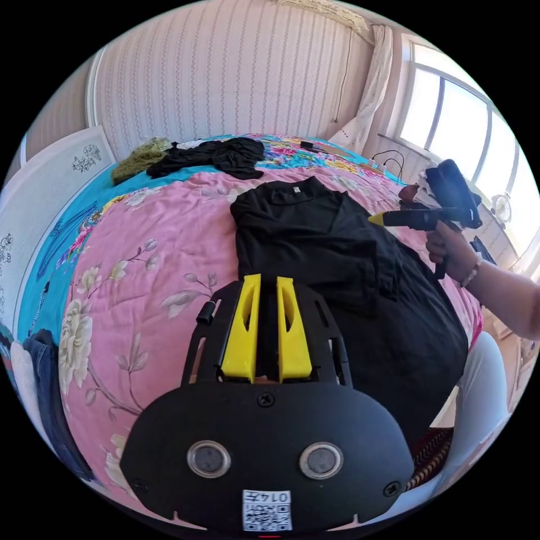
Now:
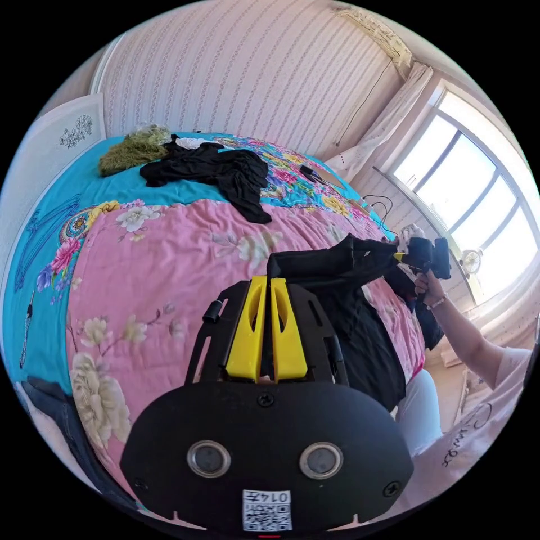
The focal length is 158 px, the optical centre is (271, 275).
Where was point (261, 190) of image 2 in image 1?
[258, 161]
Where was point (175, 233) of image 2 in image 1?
[168, 195]
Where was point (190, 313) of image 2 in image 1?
[169, 248]
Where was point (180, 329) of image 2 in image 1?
[155, 262]
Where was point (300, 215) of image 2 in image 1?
[299, 172]
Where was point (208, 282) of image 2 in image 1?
[192, 221]
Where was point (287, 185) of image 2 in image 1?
[285, 156]
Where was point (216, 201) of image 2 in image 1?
[210, 172]
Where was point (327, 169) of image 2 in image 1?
[331, 145]
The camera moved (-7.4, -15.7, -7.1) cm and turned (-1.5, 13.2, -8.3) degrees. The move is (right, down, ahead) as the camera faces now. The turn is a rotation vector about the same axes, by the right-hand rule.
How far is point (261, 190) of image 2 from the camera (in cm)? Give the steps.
In image 1: (258, 161)
Lens distortion: too large to triangulate
Depth by eye ≈ 62.6 cm
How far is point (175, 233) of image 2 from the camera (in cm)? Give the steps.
In image 1: (168, 195)
Lens distortion: too large to triangulate
Depth by eye ≈ 33.3 cm
